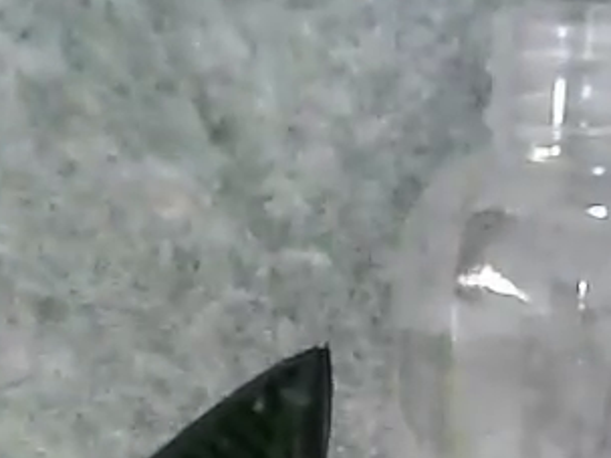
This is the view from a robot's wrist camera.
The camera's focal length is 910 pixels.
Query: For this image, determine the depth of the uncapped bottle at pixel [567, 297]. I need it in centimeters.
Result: It's roughly 12.0cm from the lens.
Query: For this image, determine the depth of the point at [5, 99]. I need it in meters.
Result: 0.132m or so.
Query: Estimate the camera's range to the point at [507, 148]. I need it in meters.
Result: Maybe 0.117m.
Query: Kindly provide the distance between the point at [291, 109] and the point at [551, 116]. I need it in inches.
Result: Looks like 1.4in.
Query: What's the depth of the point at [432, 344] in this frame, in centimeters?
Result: Looks like 12.7cm.
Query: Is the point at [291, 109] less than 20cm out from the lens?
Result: Yep.
